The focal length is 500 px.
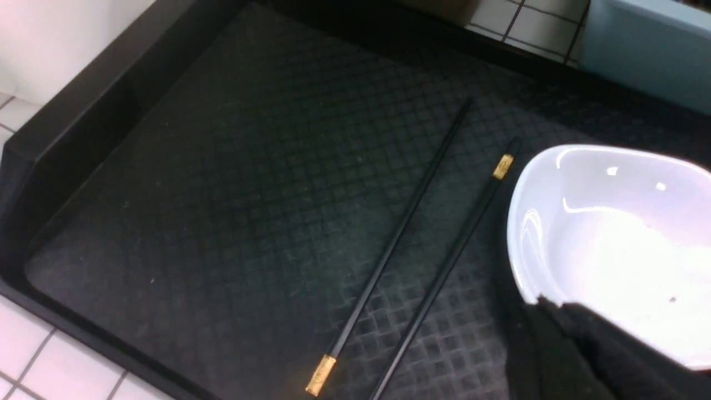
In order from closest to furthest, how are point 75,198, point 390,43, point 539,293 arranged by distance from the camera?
point 539,293 → point 75,198 → point 390,43

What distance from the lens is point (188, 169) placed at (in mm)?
331

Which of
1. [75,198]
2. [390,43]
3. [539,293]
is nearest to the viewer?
[539,293]

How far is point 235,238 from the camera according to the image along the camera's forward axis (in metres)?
0.308

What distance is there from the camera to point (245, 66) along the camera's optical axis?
14.77 inches

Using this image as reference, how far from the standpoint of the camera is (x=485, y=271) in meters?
0.300

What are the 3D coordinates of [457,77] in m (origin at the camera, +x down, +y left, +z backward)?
(-0.098, -0.068, -0.374)

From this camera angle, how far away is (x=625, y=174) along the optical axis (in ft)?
1.004

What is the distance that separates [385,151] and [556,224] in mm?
119

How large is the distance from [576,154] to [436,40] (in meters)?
0.148

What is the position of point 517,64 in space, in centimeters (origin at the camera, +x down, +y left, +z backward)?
(-10.8, -11.2, -37.5)

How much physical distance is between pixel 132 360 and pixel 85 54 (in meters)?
0.210

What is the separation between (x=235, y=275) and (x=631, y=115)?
29.1cm

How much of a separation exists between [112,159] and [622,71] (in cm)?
34.9

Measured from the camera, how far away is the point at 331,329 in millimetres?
281

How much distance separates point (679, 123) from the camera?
13.70 inches

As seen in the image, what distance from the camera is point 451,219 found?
31.7cm

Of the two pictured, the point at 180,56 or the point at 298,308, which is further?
the point at 180,56

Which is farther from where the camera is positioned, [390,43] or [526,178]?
[390,43]

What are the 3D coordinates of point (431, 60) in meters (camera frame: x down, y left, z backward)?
(-0.112, -0.049, -0.382)

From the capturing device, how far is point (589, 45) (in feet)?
1.121

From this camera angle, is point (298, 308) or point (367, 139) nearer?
point (298, 308)

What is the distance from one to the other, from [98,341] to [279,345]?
9.5 cm
